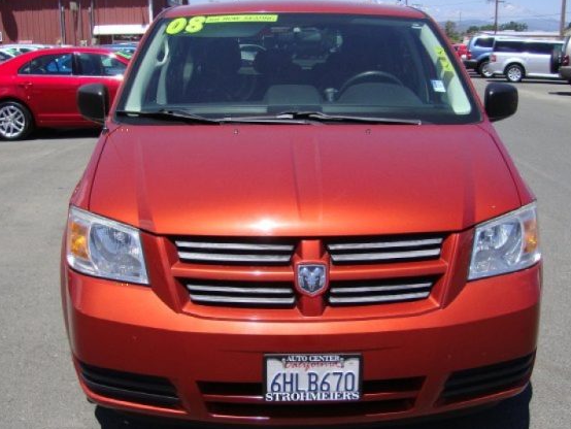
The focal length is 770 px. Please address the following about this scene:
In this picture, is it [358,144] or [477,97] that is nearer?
[358,144]

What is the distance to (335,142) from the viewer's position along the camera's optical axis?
11.0ft

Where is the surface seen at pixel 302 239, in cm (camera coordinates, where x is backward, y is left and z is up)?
(-275, -6, -9)

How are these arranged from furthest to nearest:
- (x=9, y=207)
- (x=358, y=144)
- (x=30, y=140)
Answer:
(x=30, y=140) > (x=9, y=207) > (x=358, y=144)

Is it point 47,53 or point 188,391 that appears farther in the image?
point 47,53

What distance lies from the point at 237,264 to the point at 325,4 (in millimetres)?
2373

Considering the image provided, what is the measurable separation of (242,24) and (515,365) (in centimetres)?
247

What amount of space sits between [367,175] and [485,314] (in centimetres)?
71

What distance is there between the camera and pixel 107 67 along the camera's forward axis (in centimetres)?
1441

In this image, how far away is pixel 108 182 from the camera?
3.13m

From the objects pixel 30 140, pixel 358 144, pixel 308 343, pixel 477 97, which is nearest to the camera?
pixel 308 343

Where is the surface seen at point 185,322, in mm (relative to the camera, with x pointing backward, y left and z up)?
(-2702, 351, -378)

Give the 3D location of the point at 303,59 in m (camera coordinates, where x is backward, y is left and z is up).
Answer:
(-4.20, -0.10, 0.85)

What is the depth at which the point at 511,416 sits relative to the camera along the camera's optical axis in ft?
11.5

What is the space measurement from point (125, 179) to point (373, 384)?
1.27 meters

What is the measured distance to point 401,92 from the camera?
13.3 ft

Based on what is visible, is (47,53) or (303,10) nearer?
(303,10)

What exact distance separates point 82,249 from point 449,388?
1486 millimetres

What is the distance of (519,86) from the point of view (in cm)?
3272

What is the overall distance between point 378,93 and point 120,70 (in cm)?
1127

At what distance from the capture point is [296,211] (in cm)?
280

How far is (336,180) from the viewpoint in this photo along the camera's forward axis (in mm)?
2982

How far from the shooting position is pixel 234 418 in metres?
2.80
